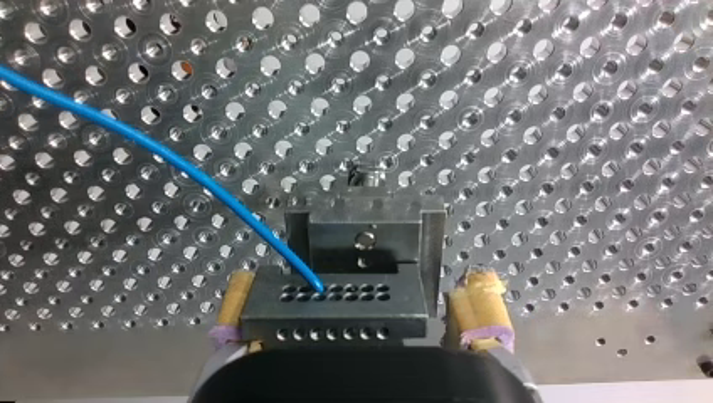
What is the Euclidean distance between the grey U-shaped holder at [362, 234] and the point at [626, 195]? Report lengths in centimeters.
Estimated: 19.4cm.

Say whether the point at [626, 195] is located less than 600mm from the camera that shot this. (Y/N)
Y

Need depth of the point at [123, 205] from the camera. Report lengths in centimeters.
Its depth is about 26.5cm.

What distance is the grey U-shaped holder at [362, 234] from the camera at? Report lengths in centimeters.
The grey U-shaped holder at [362, 234] sits about 12.0cm away.

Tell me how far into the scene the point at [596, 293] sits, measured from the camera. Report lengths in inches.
Maybe 11.5in.

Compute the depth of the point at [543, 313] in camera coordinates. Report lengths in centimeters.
The camera is 30.0cm from the point at [543, 313].

